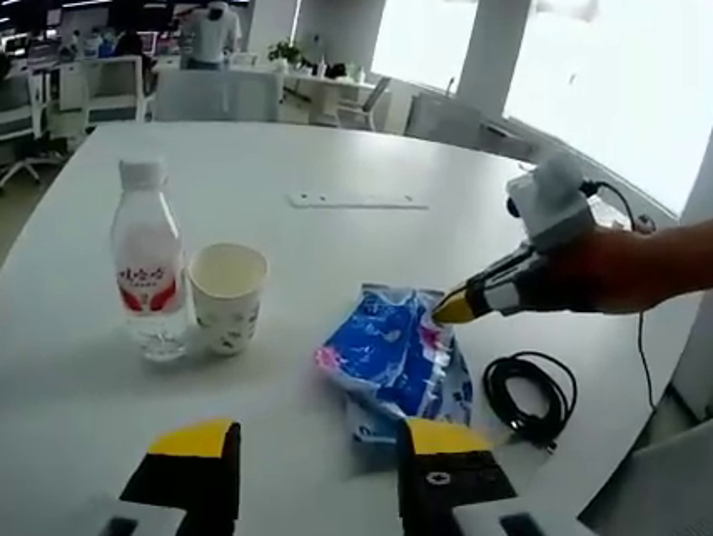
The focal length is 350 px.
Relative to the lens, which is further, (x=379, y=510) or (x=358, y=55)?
(x=358, y=55)

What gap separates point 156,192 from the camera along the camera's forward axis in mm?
198

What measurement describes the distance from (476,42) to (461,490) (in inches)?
145.35

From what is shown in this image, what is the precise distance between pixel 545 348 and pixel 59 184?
83.9 cm

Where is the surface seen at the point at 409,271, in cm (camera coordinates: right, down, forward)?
(7.4, 0.5, 48.6)

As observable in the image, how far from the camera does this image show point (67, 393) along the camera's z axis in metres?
0.20

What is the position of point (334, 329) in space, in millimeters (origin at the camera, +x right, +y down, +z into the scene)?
(-22, 63, 357)

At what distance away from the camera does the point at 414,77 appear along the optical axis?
3743 mm

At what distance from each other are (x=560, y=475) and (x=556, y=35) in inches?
124.21

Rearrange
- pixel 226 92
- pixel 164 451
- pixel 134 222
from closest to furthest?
pixel 164 451, pixel 134 222, pixel 226 92

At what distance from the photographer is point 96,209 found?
1.399ft

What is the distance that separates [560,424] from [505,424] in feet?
0.23

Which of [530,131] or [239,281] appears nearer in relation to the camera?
[239,281]

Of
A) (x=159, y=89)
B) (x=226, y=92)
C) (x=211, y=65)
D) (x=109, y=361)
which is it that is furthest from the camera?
(x=211, y=65)

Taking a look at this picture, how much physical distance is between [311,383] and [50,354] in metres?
0.25

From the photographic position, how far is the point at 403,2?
3.61 m

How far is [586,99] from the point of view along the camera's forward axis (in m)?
2.05

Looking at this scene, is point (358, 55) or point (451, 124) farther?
point (358, 55)

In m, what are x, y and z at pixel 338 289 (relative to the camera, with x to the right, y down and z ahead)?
(-0.021, 0.025, 0.414)

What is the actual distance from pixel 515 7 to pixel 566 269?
3338 mm

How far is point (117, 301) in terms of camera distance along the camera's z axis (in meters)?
0.30

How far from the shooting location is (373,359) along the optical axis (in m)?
0.30

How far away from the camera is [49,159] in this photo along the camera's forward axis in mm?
1913
